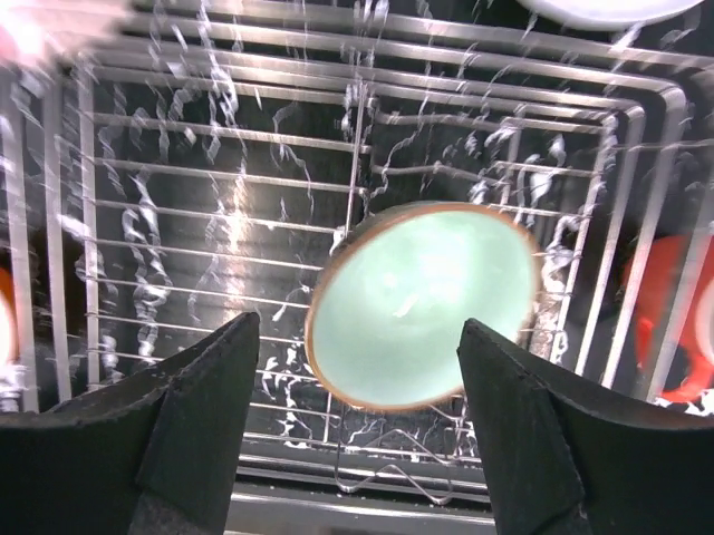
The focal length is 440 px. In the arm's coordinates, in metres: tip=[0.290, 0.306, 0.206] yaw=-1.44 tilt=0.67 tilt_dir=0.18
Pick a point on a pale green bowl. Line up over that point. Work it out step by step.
Pale green bowl: at (422, 268)
Going straight down, the gripper lands at: (363, 286)
Error right in the picture ≈ 0.029 m
Error up in the picture ≈ 0.005 m
Picture right, in the arm's axes = (cos(yaw), sin(yaw)) = (cos(-1.44), sin(-1.44)) = (0.130, -0.991)
Picture up, in the arm's axes = (-sin(yaw), cos(yaw)) = (0.991, 0.130)
Move = error right × picture right + error up × picture up = 0.029 × (0.130, -0.991) + 0.005 × (0.991, 0.130) = (0.009, -0.028) m
Goal = tip + move = (0.290, 0.306) + (0.009, -0.028) = (0.299, 0.278) m
Distance to move = √(0.009² + (-0.028)²) = 0.029 m
Lined up before the move (within 0.02 m)? 0.029 ≥ 0.02, so no
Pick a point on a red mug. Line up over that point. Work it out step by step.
Red mug: at (667, 250)
Going straight down, the gripper lands at: (363, 286)
Error right in the picture ≈ 0.218 m
Error up in the picture ≈ 0.000 m
Picture right, in the arm's axes = (cos(yaw), sin(yaw)) = (cos(-1.44), sin(-1.44)) = (0.130, -0.991)
Picture up, in the arm's axes = (-sin(yaw), cos(yaw)) = (0.991, 0.130)
Move = error right × picture right + error up × picture up = 0.218 × (0.130, -0.991) + 0.000 × (0.991, 0.130) = (0.028, -0.216) m
Goal = tip + move = (0.290, 0.306) + (0.028, -0.216) = (0.318, 0.090) m
Distance to move = √(0.028² + (-0.216)²) = 0.218 m
Lined up before the move (within 0.02 m)? 0.218 ≥ 0.02, so no
